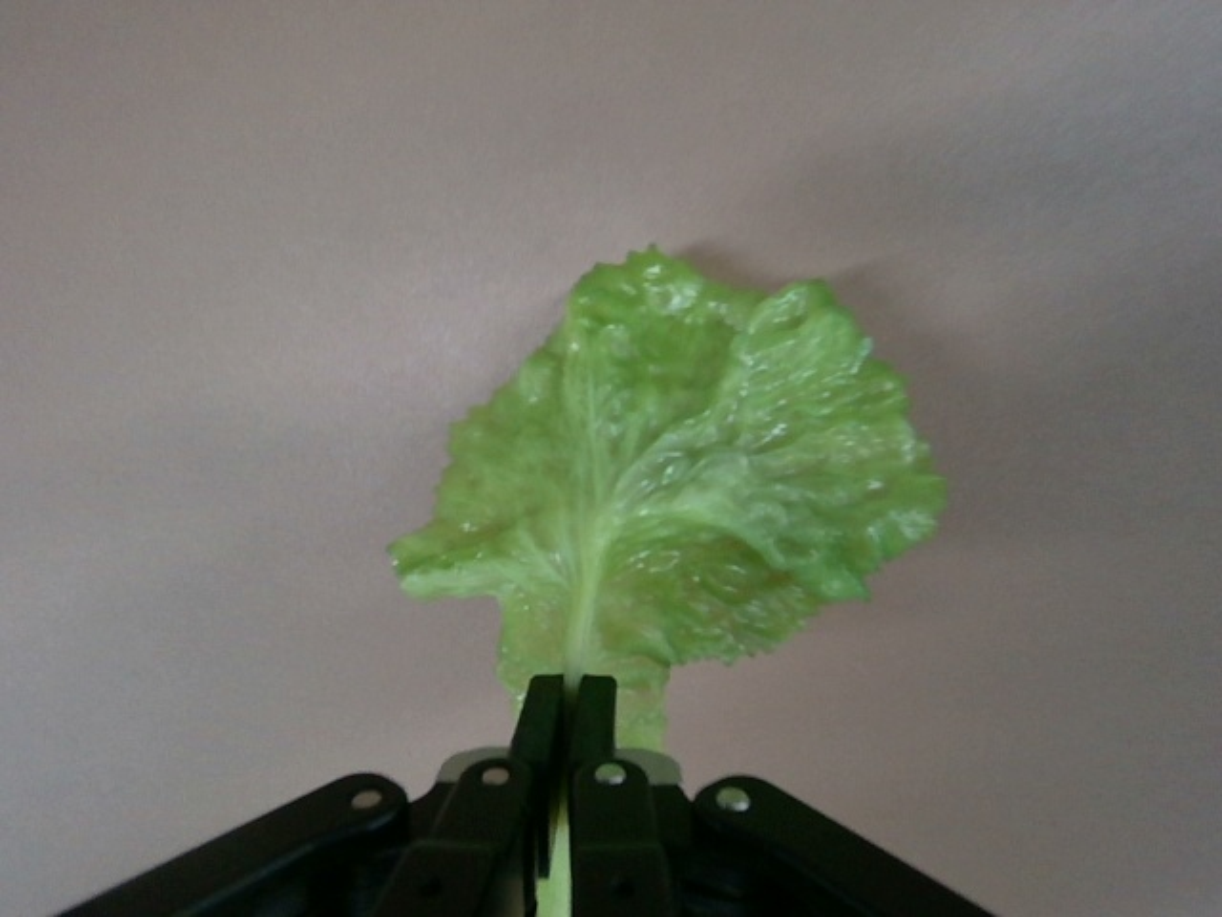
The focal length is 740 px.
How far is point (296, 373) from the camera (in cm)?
26.4
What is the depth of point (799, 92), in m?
0.216
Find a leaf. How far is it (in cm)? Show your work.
Position in the image: (669, 488)
Opposite edges: (498, 662), (846, 314)
Size in the image = sqrt((846 - 498)^2 + (662 - 314)^2) = 492 px
Real size: about 12.2 cm
Depth = focal length * real size / size in the image = 740 * 12.2 / 492 = 18.3 cm
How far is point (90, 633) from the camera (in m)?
0.310
